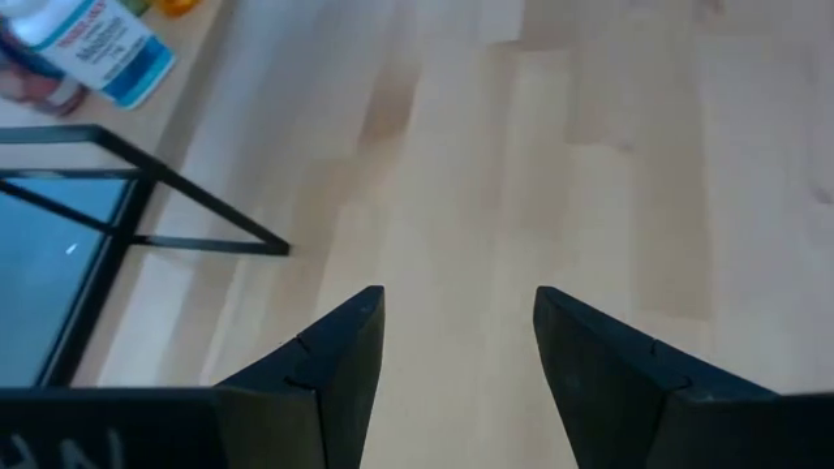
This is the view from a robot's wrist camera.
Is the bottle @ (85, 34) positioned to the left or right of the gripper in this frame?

left

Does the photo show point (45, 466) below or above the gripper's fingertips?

below

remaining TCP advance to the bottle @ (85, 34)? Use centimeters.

15.5 centimeters

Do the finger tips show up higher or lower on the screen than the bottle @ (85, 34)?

lower

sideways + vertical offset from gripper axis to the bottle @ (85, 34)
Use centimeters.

left 19.4 centimeters and up 8.2 centimeters

